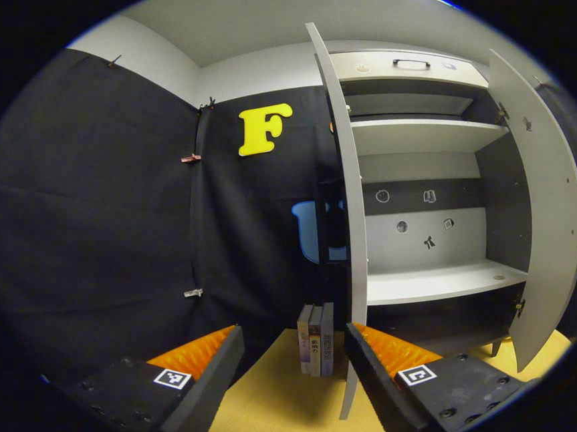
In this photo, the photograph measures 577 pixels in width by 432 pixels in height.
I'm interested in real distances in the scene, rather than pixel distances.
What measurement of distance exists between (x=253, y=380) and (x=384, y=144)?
91.9 centimetres

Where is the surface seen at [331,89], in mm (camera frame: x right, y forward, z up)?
(47, 195, 161)

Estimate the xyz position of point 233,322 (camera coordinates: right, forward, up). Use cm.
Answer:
(-28.1, 93.5, -60.8)

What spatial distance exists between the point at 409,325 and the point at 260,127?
3.808 ft

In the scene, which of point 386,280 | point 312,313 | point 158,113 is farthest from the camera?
point 158,113

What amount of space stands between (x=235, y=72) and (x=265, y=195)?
1066mm

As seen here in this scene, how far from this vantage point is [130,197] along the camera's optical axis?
2.018 feet

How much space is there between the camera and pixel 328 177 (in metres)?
0.957

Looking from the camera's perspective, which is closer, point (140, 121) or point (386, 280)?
point (386, 280)

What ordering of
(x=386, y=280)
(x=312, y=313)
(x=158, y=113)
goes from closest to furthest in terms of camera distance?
(x=386, y=280), (x=312, y=313), (x=158, y=113)

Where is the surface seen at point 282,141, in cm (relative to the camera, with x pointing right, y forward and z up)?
(-3.0, 99.3, 41.4)

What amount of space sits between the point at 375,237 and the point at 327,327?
36.0 cm

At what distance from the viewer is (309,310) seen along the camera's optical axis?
622mm

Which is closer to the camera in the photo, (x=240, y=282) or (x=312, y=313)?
(x=312, y=313)

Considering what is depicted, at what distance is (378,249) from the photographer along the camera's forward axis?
26.00 inches

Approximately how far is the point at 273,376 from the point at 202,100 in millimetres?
1633

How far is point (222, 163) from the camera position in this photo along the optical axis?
0.982 m

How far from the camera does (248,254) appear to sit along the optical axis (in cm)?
94.8

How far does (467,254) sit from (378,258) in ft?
1.130

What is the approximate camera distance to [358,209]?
187mm

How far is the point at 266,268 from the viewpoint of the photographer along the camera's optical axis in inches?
37.16

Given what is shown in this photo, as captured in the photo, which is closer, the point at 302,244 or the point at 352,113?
the point at 352,113

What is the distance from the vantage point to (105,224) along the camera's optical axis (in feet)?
1.660
